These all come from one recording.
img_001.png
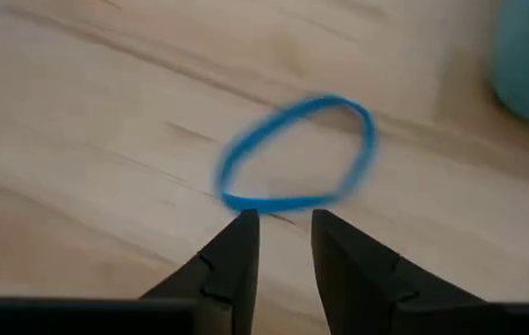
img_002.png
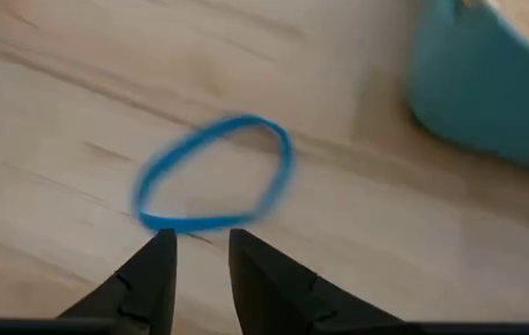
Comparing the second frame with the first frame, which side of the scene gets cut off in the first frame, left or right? right
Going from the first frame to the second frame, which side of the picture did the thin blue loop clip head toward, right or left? left
